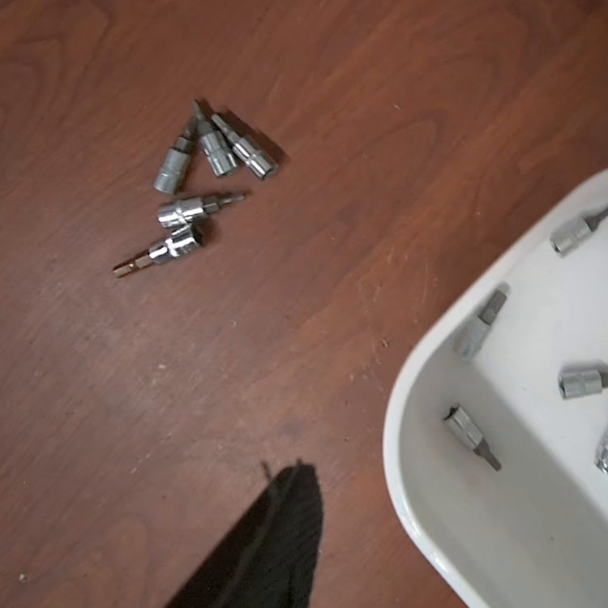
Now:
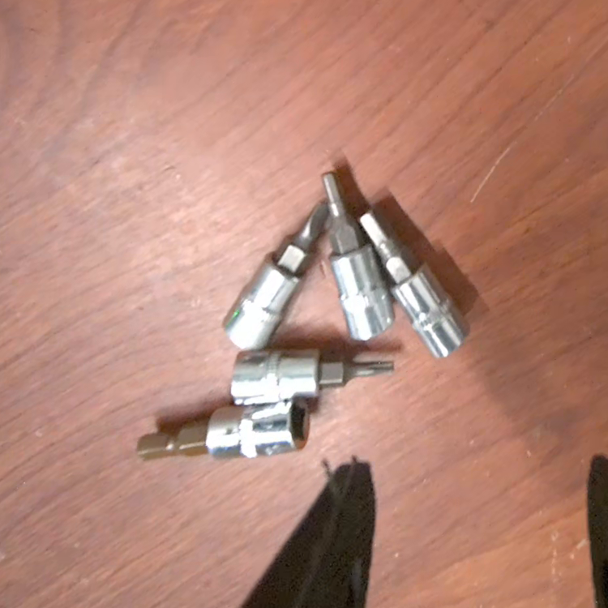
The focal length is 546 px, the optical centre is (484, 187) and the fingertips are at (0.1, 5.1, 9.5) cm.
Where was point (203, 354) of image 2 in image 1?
[145, 215]
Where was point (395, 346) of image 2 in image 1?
[246, 191]
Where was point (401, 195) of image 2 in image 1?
[234, 108]
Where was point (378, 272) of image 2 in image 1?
[223, 140]
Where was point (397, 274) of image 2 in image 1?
[233, 139]
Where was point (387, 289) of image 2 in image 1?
[229, 148]
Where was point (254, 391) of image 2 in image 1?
[171, 218]
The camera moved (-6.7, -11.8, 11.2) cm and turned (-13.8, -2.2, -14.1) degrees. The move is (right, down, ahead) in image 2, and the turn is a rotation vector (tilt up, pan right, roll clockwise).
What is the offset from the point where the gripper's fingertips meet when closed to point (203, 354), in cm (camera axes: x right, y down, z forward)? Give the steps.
Same point in image 1: (145, 215)
Lens distortion: small
Without the rotation = (145, 215) rotated by (13.8, 2.2, 14.1) degrees = (182, 1)
Parallax in y = 1 - 354 = -353 px
Pixels from centre = 1 - 187 = -186 px
Depth = (focal length * move down - pixels from centre * move ahead) / parallax = (546 * (-11.8) - (-186) * 11.2) / (-353) = (-6442.8 - (-2083.2)) / (-353) = -4359.6 / (-353) = 12.4 cm
Right of the camera: about -6.4 cm
Down from the camera: about 3.5 cm
Offset = (right, down, depth) - fingertips = (-6.4, 3.5, 12.4) - (0.1, 5.1, 9.5) = (-6.5, -1.6, 2.9) cm
Is that point where the fingertips would close? no
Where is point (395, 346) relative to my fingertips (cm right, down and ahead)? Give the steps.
Same point in image 1: (246, 191)
Lens distortion: small
Without the rotation = (246, 191) rotated by (13.8, 2.2, 14.1) degrees = (284, 1)
Parallax in y = 1 - 346 = -345 px
Pixels from centre = 1 - 187 = -186 px
Depth = (focal length * move down - pixels from centre * move ahead) / parallax = (546 * (-11.8) - (-186) * 11.2) / (-345) = (-6442.8 - (-2083.2)) / (-345) = -4359.6 / (-345) = 12.6 cm
Right of the camera: about -2.1 cm
Down from the camera: about 3.4 cm
Offset = (right, down, depth) - fingertips = (-2.1, 3.4, 12.6) - (0.1, 5.1, 9.5) = (-2.2, -1.7, 3.1) cm
Is that point where the fingertips would close? no
